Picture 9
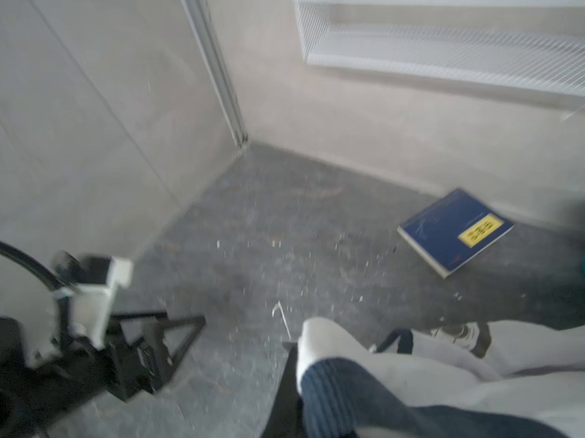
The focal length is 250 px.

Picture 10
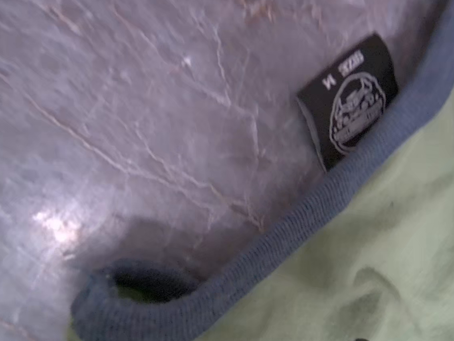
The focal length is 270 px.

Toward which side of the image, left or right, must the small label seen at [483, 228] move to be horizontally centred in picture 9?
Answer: left
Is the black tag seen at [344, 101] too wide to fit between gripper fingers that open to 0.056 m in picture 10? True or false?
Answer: false
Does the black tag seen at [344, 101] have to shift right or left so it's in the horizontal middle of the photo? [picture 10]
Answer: left
